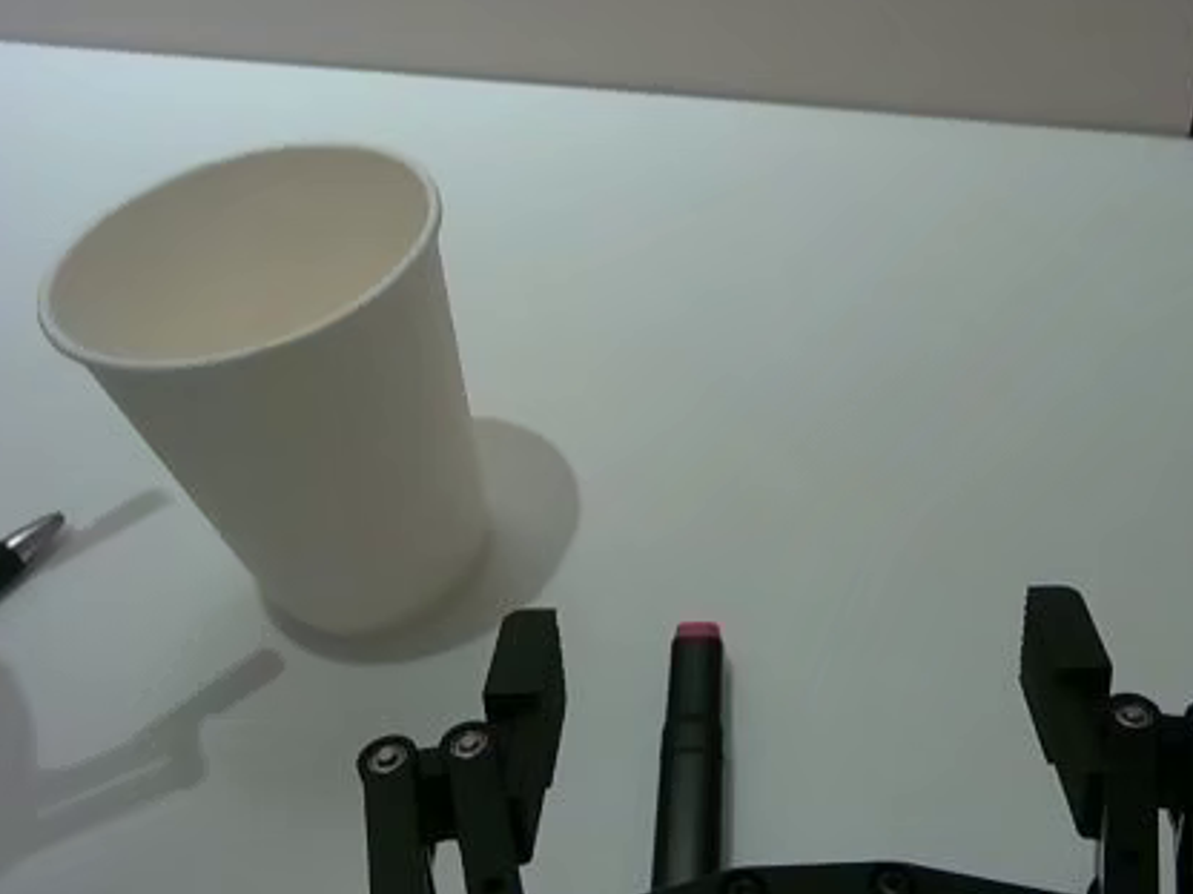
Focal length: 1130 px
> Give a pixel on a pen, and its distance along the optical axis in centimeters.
column 689, row 763, 26.2 centimetres
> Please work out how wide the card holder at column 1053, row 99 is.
Card holder not found.
